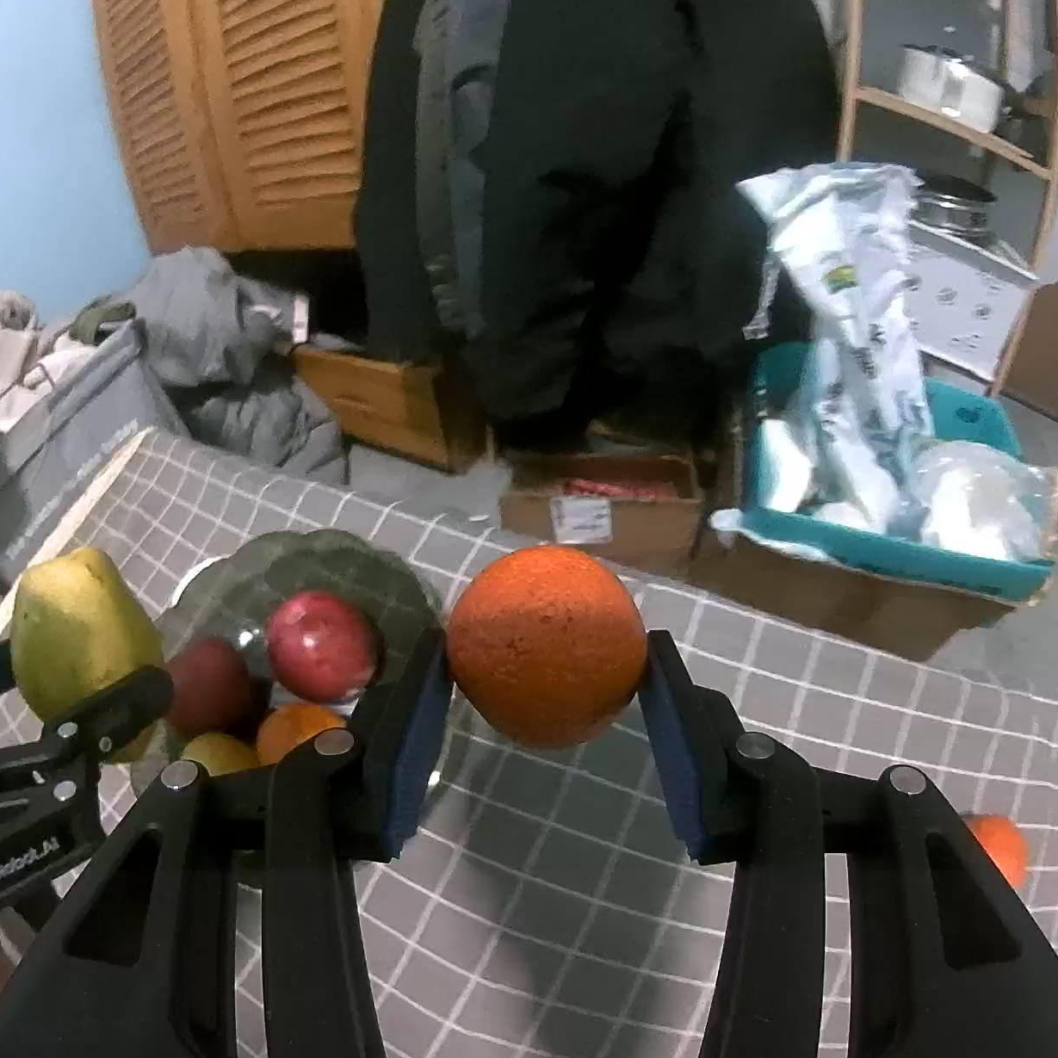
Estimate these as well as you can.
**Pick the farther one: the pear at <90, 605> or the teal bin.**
the teal bin

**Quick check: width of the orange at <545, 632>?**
40 mm

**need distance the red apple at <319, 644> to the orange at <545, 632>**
233 mm

